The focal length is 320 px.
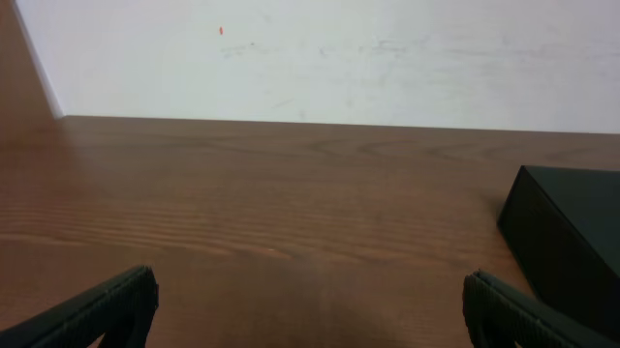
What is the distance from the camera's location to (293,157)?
20.05 inches

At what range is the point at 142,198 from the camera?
41.2 centimetres

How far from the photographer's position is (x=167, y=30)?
554 mm

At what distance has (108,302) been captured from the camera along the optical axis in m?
0.074

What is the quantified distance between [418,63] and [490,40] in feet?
0.397

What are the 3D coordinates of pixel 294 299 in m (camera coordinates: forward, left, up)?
(0.286, 0.016, -0.114)

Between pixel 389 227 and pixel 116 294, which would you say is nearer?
pixel 116 294

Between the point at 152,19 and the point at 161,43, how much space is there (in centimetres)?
4.0

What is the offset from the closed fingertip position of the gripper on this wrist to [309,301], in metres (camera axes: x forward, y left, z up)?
(0.189, 0.001, -0.081)

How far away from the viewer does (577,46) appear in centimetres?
52.4

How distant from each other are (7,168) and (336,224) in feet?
1.658

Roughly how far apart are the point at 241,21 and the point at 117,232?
15.31 inches

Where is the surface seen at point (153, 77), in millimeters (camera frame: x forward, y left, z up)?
(602, 305, 186)

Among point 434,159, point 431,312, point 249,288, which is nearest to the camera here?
point 431,312

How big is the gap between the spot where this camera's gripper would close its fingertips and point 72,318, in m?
0.058

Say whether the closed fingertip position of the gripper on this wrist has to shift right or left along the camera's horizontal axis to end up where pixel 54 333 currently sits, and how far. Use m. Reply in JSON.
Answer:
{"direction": "left", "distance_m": 0.048}

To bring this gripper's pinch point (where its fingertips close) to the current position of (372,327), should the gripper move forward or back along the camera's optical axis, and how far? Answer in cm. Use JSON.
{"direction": "forward", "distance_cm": 16.8}

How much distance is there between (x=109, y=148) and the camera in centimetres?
53.0

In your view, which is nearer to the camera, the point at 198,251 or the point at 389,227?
the point at 198,251

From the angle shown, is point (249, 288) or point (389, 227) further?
point (389, 227)

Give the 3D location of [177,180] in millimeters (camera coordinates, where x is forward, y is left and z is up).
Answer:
(448, 192, -8)

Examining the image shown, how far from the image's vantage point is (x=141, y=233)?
1.170 feet

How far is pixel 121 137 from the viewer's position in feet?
1.858

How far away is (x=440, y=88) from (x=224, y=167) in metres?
0.408

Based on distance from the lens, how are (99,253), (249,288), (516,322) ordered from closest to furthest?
1. (516,322)
2. (249,288)
3. (99,253)

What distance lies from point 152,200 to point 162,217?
0.043 meters

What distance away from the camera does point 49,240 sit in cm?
34.5
